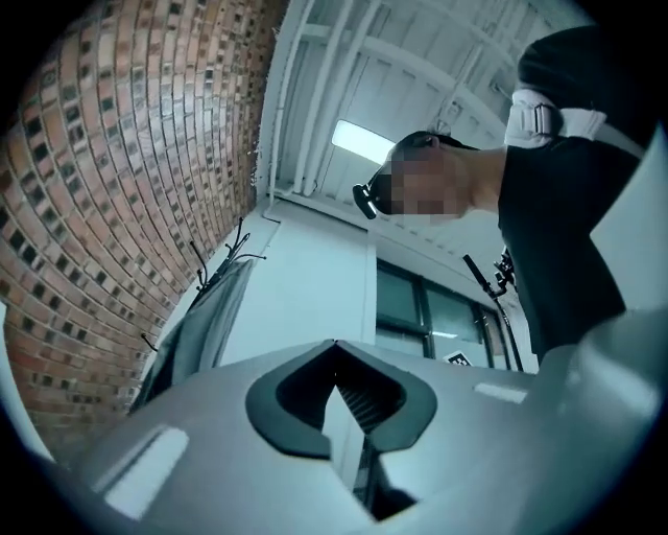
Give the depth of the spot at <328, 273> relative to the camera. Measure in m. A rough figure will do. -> 1.4 metres
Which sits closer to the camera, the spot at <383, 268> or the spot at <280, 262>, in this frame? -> the spot at <280, 262>
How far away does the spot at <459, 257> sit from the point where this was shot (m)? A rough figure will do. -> 2.1 metres
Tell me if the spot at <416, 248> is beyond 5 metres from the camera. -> no
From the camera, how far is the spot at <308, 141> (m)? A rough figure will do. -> 1.2 metres
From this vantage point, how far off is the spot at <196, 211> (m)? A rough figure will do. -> 0.8 metres
